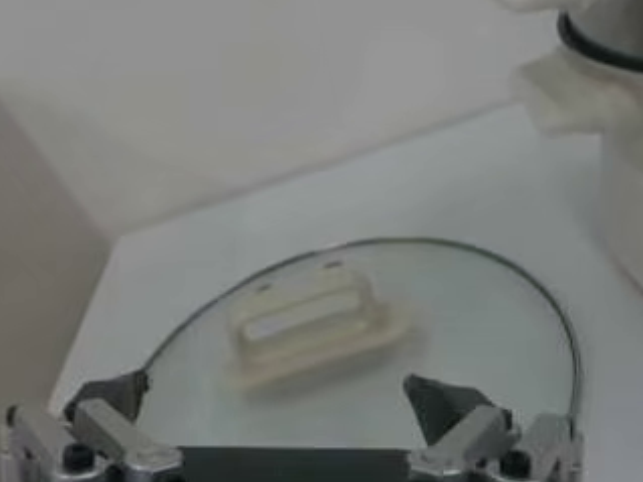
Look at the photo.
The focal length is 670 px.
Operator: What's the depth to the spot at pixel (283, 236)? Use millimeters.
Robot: 575 millimeters
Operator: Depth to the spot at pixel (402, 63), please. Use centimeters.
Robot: 62.8 centimeters
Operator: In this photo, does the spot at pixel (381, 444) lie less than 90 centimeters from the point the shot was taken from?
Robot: yes
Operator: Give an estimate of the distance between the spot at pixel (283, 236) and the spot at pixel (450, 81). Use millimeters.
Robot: 222 millimeters
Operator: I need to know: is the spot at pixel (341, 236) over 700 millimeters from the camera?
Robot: no
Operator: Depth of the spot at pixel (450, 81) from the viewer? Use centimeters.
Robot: 63.7 centimeters
